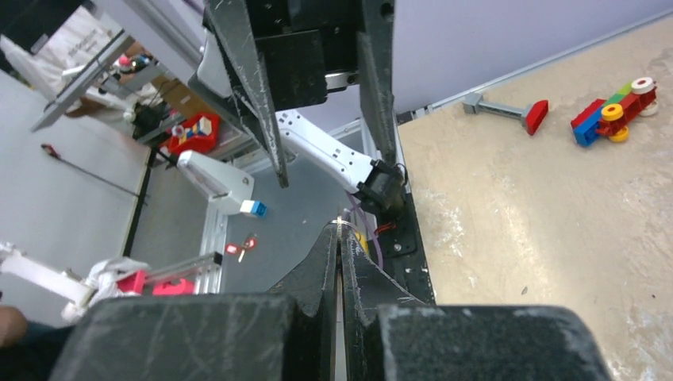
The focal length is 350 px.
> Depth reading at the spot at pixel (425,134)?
0.78 m.
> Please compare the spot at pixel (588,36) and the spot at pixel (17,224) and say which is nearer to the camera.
The spot at pixel (588,36).
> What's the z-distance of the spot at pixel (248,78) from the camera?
0.17 m.
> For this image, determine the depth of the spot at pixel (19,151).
2.15 m.
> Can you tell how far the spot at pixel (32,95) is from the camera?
2.33 m.
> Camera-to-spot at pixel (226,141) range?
1.21 m.
